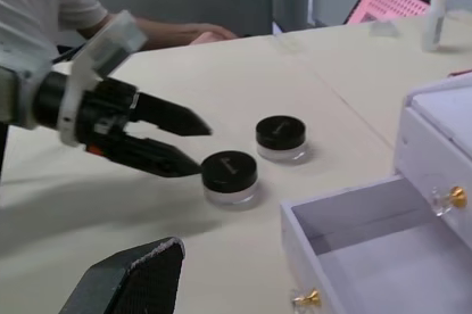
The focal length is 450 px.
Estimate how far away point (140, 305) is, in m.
0.08
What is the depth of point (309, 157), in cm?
48.7
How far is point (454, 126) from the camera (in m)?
0.28
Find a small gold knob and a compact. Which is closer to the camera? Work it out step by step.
Small gold knob: pixel (303, 302), depth ≈ 28.8 cm
Compact: pixel (228, 171), depth ≈ 42.0 cm
Depths: 28.8 < 42.0
Answer: small gold knob
